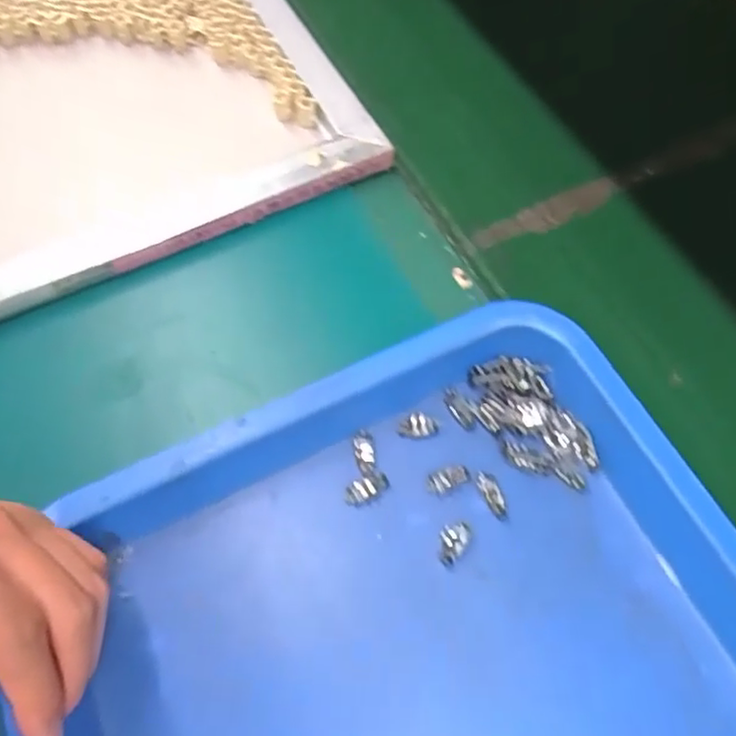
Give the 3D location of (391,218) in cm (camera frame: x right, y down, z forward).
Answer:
(1.7, -10.9, 45.5)

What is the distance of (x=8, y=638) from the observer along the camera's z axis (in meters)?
0.24

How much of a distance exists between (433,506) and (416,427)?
46mm

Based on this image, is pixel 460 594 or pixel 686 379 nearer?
pixel 460 594

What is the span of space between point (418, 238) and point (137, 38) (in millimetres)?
314

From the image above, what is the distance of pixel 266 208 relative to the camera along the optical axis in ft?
1.47

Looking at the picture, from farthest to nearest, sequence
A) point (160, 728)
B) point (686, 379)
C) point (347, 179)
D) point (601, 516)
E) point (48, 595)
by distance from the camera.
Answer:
point (347, 179)
point (686, 379)
point (601, 516)
point (160, 728)
point (48, 595)

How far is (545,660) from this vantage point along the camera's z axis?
0.34 m

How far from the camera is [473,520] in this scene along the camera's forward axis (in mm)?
365

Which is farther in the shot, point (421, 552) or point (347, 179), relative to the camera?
point (347, 179)

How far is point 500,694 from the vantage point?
33.9cm

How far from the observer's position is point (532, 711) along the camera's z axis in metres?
0.34

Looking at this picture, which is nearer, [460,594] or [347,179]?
[460,594]

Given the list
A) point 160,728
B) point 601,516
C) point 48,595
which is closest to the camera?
point 48,595

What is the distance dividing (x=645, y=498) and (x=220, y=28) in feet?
1.56

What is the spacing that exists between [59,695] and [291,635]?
12.6 cm

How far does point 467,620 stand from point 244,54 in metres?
0.45

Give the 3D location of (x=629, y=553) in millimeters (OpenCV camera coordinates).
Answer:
(141, 98, 360)

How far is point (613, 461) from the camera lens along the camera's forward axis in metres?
0.38

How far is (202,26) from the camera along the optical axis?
1.710ft

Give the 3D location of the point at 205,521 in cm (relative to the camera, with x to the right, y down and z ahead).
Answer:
(-8.9, 8.3, 36.5)

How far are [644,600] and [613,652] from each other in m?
0.03

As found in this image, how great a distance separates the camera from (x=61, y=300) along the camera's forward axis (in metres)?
0.42
